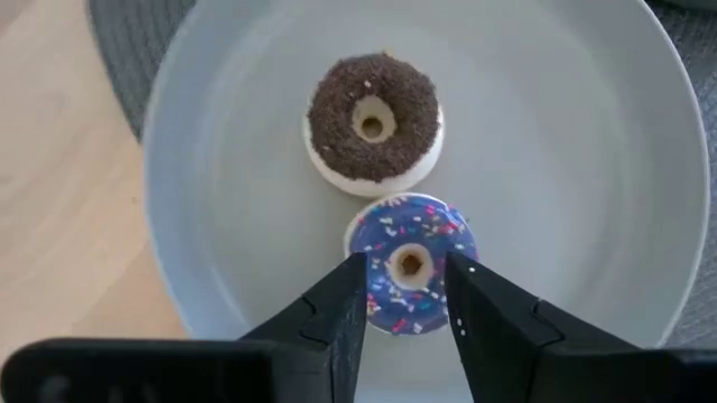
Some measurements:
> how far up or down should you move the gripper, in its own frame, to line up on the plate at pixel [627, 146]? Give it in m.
0.027 m up
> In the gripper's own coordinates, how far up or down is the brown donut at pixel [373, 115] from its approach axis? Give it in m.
0.042 m up
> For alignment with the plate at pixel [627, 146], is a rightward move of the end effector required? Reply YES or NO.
YES
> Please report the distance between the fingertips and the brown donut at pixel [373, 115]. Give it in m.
0.051 m
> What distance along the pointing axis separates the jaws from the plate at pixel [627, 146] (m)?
0.052 m
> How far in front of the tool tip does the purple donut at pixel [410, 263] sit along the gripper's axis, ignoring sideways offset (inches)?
0.3 in
